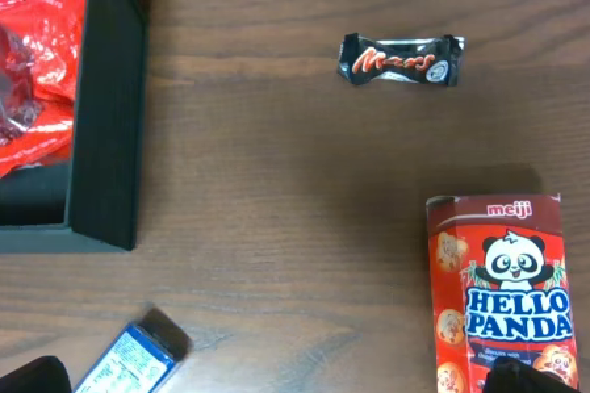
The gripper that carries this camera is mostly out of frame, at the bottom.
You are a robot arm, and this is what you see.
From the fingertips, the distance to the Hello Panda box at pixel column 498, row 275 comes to 18.2 centimetres.
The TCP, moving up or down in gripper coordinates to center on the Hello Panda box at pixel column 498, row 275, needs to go 4.4 centimetres down.
